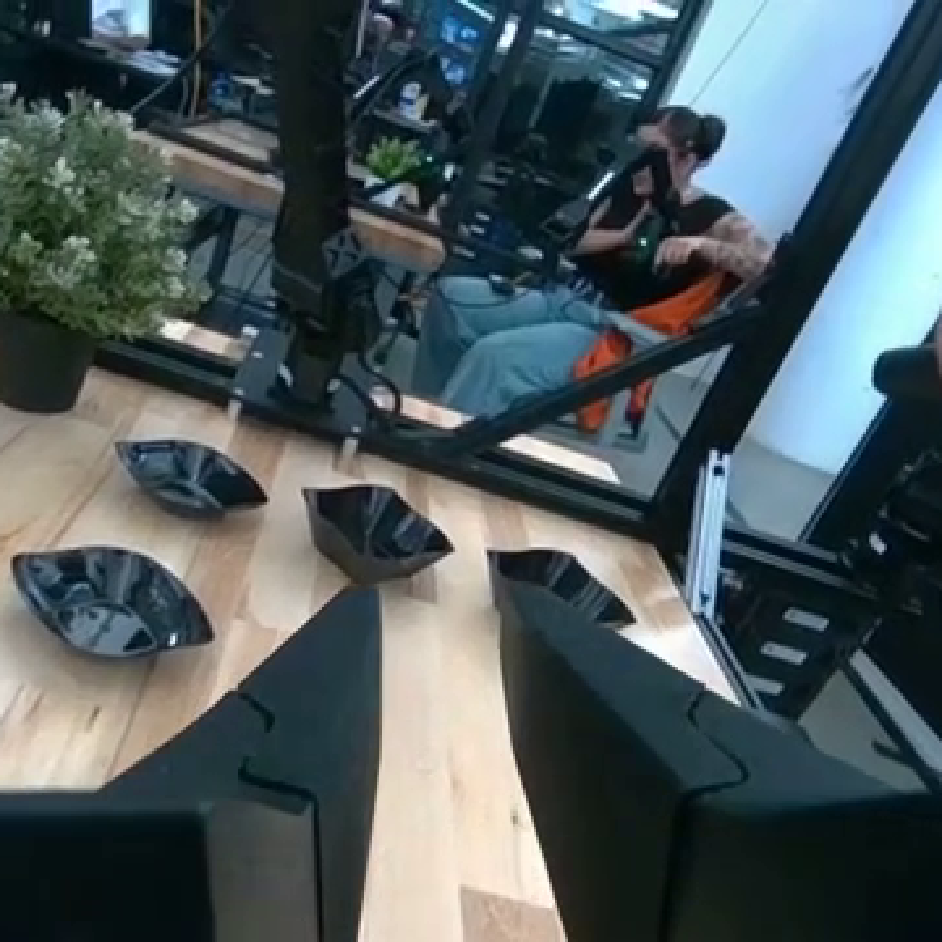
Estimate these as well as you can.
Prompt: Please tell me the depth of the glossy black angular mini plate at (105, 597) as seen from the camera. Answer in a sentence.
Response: From the viewpoint of this photo, the glossy black angular mini plate at (105, 597) is 44.9 cm away.

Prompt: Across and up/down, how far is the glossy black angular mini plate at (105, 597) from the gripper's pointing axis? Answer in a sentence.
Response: The in-plane displacement from the gripper axis to the glossy black angular mini plate at (105, 597) amounts to 15.1 cm to the left and 15.7 cm down.

